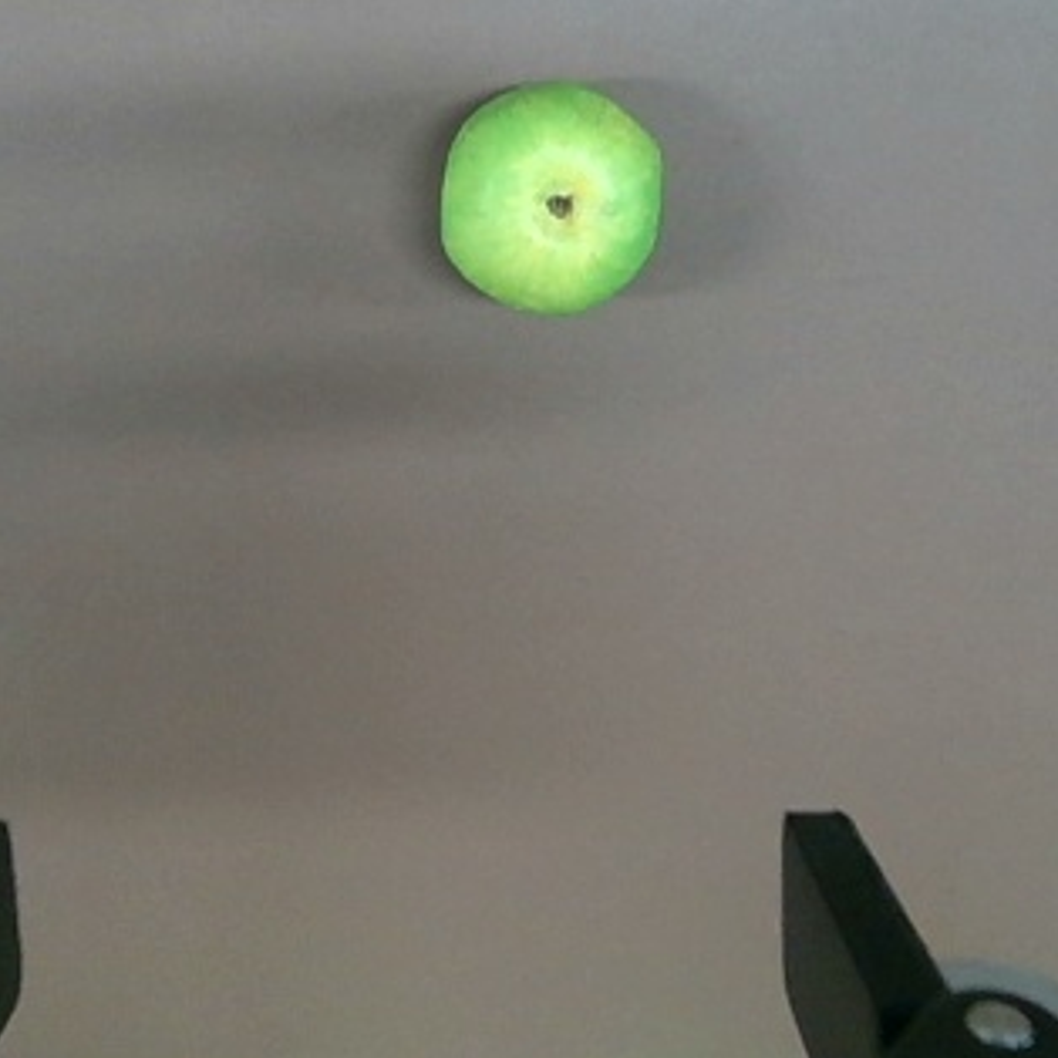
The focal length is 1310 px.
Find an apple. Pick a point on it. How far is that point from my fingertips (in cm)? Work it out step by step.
Where the fingertips would meet: at (400, 840), depth ≈ 16.4 cm
Apple: at (557, 176), depth ≈ 42.3 cm
Ahead = object depth - fingertip depth = 42.3 - 16.4 = 25.9 cm
Right of the fingertips ≈ 3.4 cm
Down from the fingertips ≈ -12.1 cm
Straight-line distance = √(ahead² + right² + down²) = √(25.9² + 3.4² + (-12.1)²) = 28.8 cm
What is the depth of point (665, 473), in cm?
51.6
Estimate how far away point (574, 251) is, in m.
0.428
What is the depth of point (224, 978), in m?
0.606
